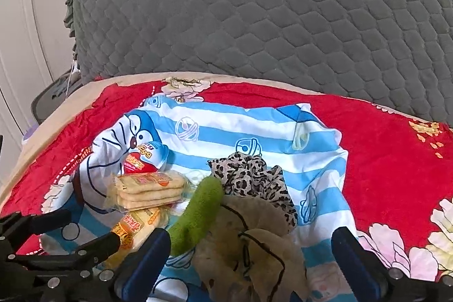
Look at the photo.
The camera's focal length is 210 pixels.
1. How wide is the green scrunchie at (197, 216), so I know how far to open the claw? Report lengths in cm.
2.5 cm
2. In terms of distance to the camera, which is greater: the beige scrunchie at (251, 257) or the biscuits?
the biscuits
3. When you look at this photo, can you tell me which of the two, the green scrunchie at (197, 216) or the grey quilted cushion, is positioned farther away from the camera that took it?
the grey quilted cushion
